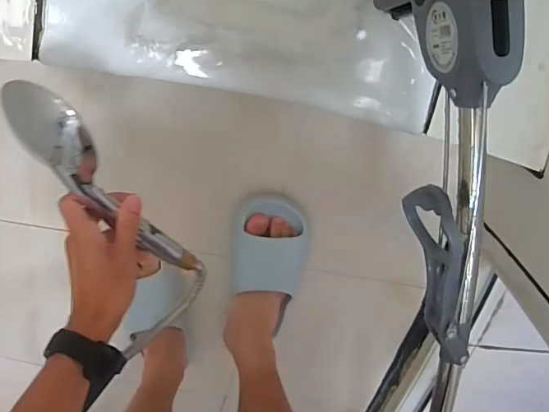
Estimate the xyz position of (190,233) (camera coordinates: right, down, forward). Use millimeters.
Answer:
(-120, 40, 716)

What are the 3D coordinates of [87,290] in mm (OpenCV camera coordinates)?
(-159, 72, 405)

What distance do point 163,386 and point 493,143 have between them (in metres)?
0.55

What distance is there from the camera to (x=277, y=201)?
701 mm

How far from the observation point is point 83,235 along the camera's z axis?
0.42 metres

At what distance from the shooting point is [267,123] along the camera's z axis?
2.169 feet

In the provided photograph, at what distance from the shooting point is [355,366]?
86.5 cm

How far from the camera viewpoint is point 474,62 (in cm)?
29.7

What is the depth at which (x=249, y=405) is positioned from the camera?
605 mm

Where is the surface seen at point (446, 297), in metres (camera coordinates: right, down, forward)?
(0.129, 0.064, 0.354)

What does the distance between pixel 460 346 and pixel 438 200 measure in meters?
0.12

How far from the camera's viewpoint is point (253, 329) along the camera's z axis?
687 millimetres

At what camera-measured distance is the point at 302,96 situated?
515 mm

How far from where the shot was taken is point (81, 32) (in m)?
0.46
